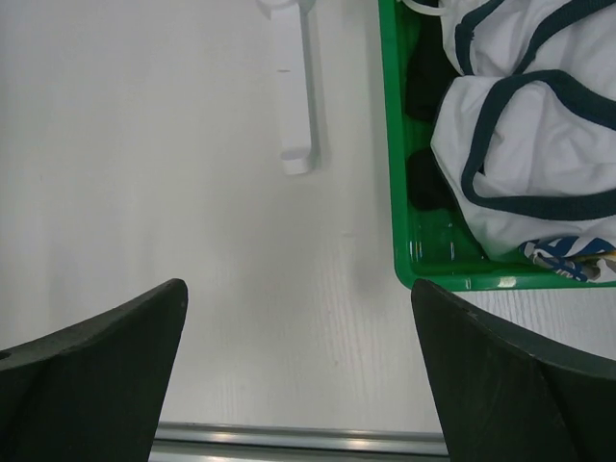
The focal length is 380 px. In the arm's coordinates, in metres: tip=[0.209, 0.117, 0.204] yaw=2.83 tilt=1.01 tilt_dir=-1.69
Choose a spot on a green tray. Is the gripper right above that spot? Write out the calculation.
Green tray: pixel (435, 245)
Going straight down, the gripper lands at: (364, 279)
Gap right in the image ~ 0.061 m
Gap up in the image ~ 0.029 m
Image right, in the arm's axes = (cos(yaw), sin(yaw)) = (cos(2.83), sin(2.83)) = (-0.952, 0.307)
Image up, in the arm's axes = (-sin(yaw), cos(yaw)) = (-0.307, -0.952)
Move = gap right * image right + gap up * image up = 0.061 * (-0.952, 0.307) + 0.029 * (-0.307, -0.952) = (-0.067, -0.009) m
Goal = tip + move = (0.209, 0.117) + (-0.067, -0.009) = (0.142, 0.108) m
Distance to move = sqrt((-0.067)**2 + (-0.009)**2) = 0.068 m
Lined up (within 0.02 m)? 0.068 >= 0.02, so no
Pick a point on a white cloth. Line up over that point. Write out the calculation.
White cloth: pixel (546, 151)
Going straight down, the gripper lands at: (364, 279)
Gap right in the image ~ 0.130 m
Gap up in the image ~ 0.086 m
Image right, in the arm's axes = (cos(yaw), sin(yaw)) = (cos(2.83), sin(2.83)) = (-0.952, 0.307)
Image up, in the arm's axes = (-sin(yaw), cos(yaw)) = (-0.307, -0.952)
Move = gap right * image right + gap up * image up = 0.130 * (-0.952, 0.307) + 0.086 * (-0.307, -0.952) = (-0.150, -0.042) m
Goal = tip + move = (0.209, 0.117) + (-0.150, -0.042) = (0.059, 0.075) m
Distance to move = sqrt((-0.150)**2 + (-0.042)**2) = 0.156 m
Already lined up (within 0.02 m)? 0.156 >= 0.02, so no
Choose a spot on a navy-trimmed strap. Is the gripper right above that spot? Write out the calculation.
Navy-trimmed strap: pixel (598, 110)
Going straight down, the gripper lands at: (364, 279)
Gap right in the image ~ 0.151 m
Gap up in the image ~ 0.102 m
Image right, in the arm's axes = (cos(yaw), sin(yaw)) = (cos(2.83), sin(2.83)) = (-0.952, 0.307)
Image up, in the arm's axes = (-sin(yaw), cos(yaw)) = (-0.307, -0.952)
Move = gap right * image right + gap up * image up = 0.151 * (-0.952, 0.307) + 0.102 * (-0.307, -0.952) = (-0.175, -0.051) m
Goal = tip + move = (0.209, 0.117) + (-0.175, -0.051) = (0.034, 0.066) m
Distance to move = sqrt((-0.175)**2 + (-0.051)**2) = 0.182 m
Lined up (within 0.02 m)? 0.182 >= 0.02, so no
